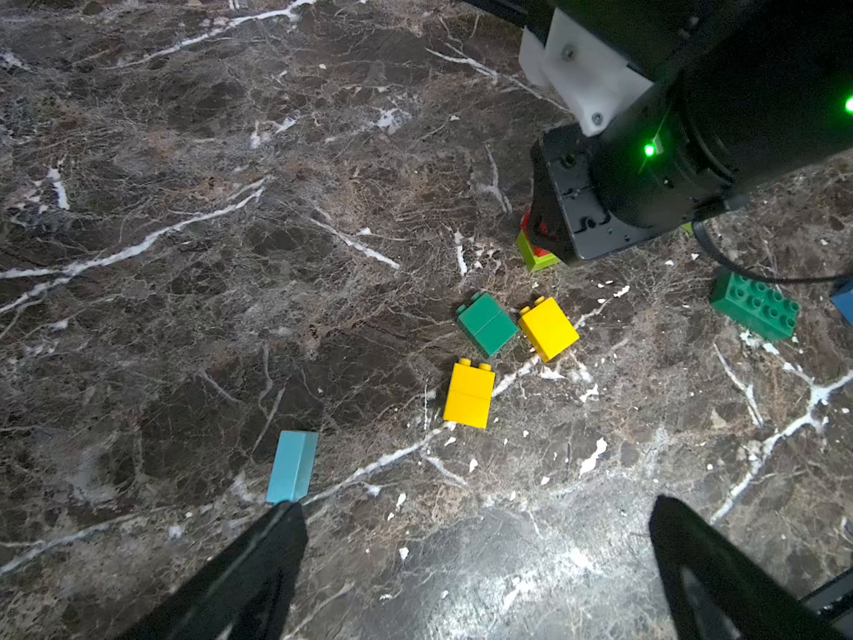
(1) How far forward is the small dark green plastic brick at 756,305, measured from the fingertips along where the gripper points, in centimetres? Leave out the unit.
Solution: 21.6
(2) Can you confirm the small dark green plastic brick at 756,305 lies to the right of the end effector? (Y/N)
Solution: Y
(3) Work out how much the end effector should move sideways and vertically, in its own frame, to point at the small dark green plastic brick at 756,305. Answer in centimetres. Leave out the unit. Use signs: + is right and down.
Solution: (24.7, 4.8)
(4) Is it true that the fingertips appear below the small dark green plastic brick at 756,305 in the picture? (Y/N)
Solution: Y
